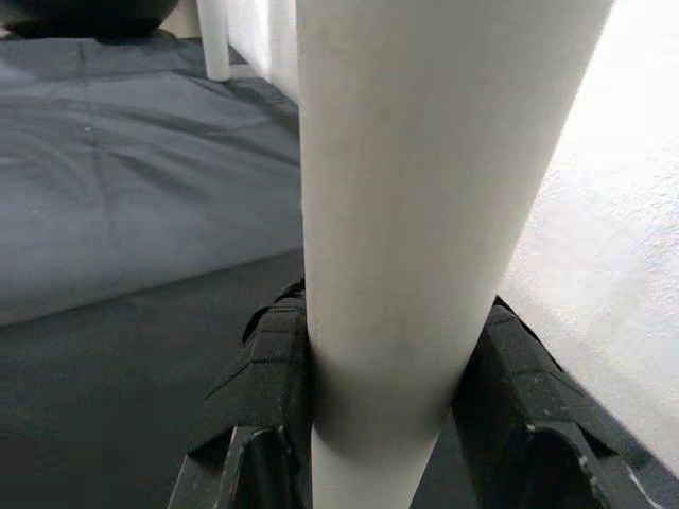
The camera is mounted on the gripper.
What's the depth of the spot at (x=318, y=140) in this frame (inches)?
The camera is separated from the spot at (x=318, y=140) by 2.1 in.
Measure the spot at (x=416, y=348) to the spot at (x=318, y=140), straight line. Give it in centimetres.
Straight-line distance, the spot at (x=416, y=348) to the spot at (x=318, y=140): 3.3 cm.
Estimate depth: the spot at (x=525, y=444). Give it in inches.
In this image, the depth of the spot at (x=525, y=444) is roughly 2.3 in.
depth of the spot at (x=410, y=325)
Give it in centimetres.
The range from the camera to the spot at (x=410, y=325) is 6.0 cm.
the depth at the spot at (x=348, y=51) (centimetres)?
The range from the camera to the spot at (x=348, y=51) is 4.7 cm.
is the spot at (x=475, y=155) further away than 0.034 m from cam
yep
